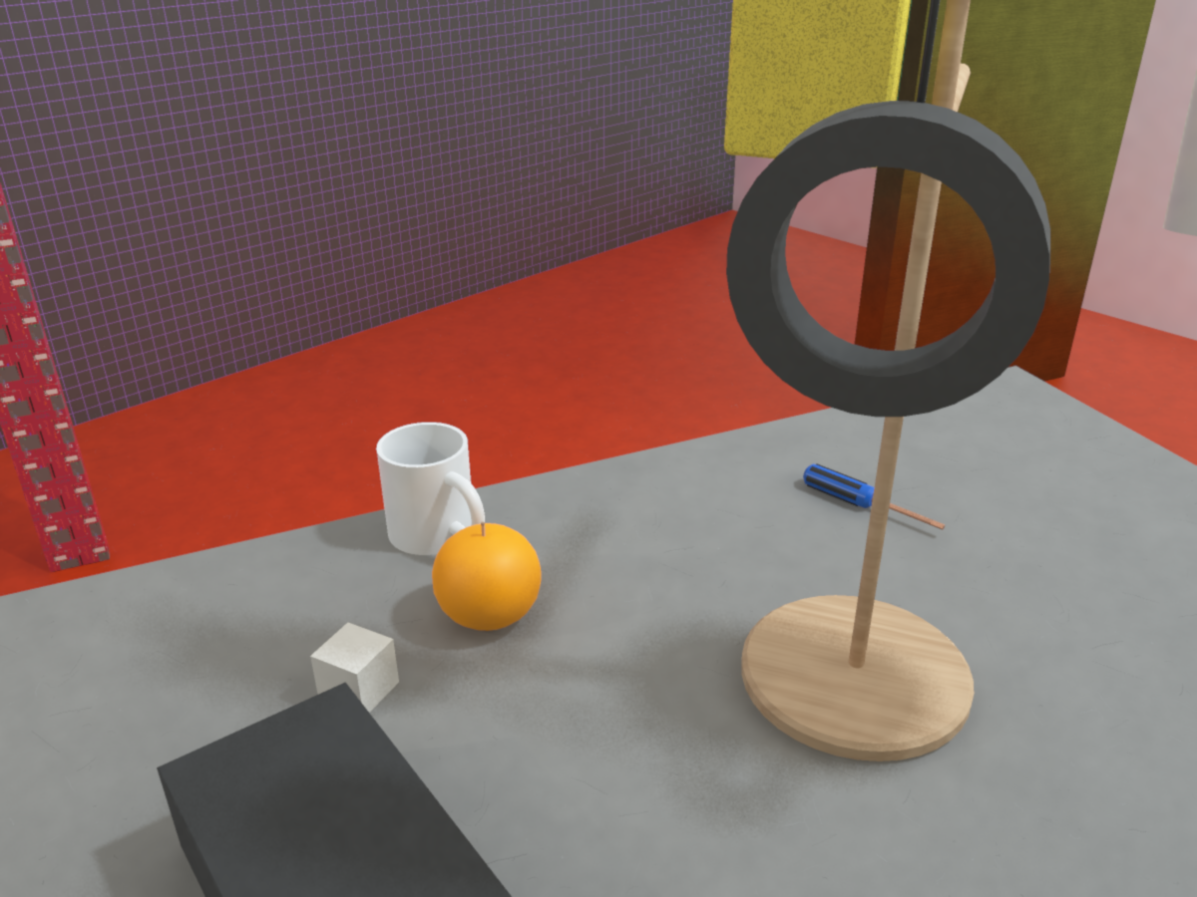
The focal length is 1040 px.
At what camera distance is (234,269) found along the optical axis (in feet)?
10.179

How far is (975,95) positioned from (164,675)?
2.437 m

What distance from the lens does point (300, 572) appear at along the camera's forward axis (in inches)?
30.29

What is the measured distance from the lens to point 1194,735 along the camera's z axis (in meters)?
0.624

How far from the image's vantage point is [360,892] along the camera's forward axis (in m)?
0.464

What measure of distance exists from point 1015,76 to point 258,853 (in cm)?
263.7

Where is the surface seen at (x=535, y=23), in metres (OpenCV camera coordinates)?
(-0.215, -1.443, 3.529)

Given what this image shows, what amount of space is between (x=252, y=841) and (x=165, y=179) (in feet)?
9.027

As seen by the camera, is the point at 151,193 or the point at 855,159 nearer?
the point at 855,159

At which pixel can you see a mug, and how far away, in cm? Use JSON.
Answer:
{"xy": [426, 489], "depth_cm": 75.8}

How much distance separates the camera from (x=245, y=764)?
0.529 m

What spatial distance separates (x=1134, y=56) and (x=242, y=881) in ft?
9.705

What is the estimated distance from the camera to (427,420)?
2.954 metres

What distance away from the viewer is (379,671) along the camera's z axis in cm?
64.4

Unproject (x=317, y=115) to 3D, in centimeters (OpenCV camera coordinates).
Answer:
(-83.8, -99.6, 310.6)

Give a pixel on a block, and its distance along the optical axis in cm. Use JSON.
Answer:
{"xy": [357, 664], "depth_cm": 63.0}

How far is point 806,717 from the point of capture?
0.619m

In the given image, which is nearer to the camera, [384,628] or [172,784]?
[172,784]

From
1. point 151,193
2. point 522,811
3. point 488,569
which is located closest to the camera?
point 522,811
